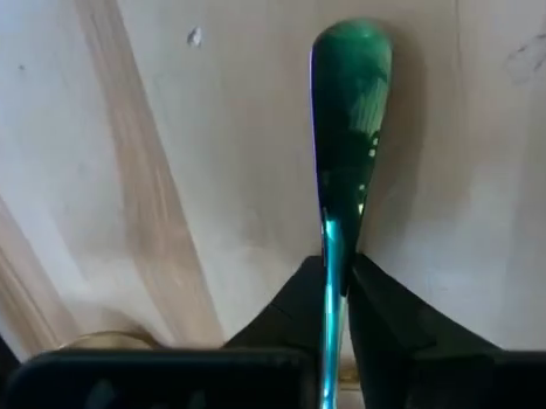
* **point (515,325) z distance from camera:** 0.091 metres.
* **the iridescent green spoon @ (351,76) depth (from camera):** 0.068 metres.
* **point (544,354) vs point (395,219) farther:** Point (395,219).
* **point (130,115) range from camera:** 0.088 metres.
